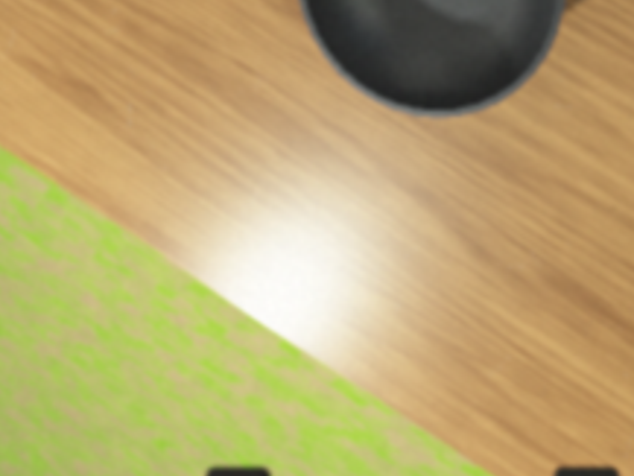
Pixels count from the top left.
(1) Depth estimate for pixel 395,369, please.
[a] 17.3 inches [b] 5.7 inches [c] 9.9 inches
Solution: a
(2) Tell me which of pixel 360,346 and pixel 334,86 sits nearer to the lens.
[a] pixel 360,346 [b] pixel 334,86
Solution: b
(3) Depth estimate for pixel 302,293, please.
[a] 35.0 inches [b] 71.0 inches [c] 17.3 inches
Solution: c
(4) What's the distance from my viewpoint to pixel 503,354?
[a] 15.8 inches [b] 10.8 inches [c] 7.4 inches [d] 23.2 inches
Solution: a
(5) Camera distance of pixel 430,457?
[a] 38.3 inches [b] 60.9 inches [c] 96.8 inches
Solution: b
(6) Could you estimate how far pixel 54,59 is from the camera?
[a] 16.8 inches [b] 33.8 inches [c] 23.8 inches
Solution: a
